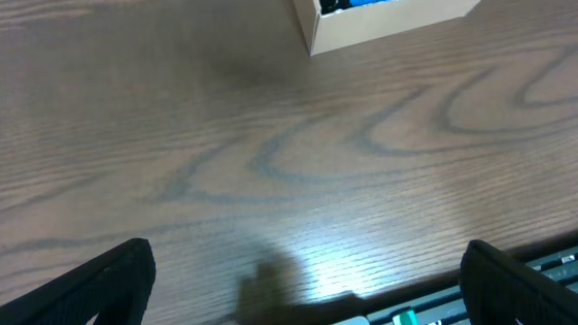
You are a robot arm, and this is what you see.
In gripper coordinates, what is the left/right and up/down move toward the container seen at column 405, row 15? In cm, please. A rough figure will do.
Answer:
Go 10 cm to the right and 4 cm up.
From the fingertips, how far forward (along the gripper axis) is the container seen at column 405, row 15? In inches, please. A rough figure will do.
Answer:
About 11 in along the axis.
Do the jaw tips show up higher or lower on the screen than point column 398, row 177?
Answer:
The jaw tips are lower in the photo.
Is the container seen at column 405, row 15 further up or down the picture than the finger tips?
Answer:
In the picture, the container seen at column 405, row 15 appears further up.
